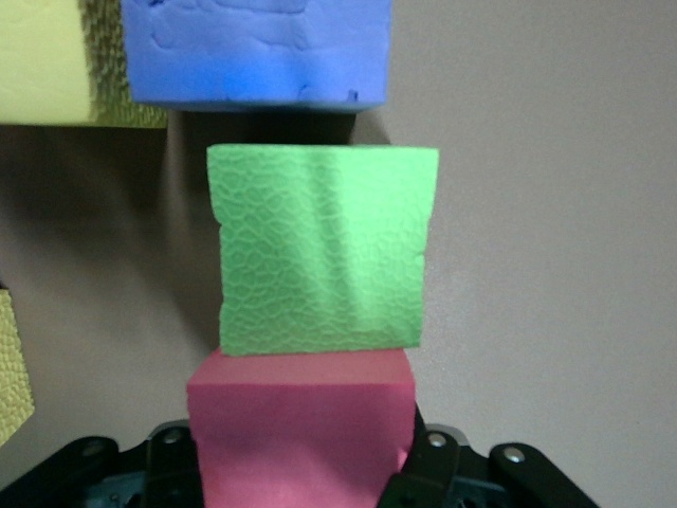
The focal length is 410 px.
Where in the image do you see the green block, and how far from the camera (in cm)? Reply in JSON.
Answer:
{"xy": [323, 249], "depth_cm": 11.0}

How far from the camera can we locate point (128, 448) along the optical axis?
0.19 m

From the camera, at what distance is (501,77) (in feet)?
0.52

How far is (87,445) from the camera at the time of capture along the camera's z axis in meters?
0.11

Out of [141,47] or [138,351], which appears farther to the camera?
[138,351]

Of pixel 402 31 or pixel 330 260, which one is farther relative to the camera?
pixel 402 31

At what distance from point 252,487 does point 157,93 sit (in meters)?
0.10

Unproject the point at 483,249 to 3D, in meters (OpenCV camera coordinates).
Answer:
(0.062, -0.004, 0.179)

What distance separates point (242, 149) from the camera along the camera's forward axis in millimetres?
101

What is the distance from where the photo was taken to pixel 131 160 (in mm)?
154

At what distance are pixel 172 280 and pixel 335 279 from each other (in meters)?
0.09

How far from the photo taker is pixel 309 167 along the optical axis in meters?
0.10

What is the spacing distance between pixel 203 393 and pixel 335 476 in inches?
1.68

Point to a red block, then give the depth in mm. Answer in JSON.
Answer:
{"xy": [298, 424], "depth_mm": 107}

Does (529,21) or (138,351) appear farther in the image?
(138,351)

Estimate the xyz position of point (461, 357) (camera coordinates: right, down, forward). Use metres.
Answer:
(0.057, 0.047, 0.195)

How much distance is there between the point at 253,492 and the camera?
0.369 ft

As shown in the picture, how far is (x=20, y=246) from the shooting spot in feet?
0.52
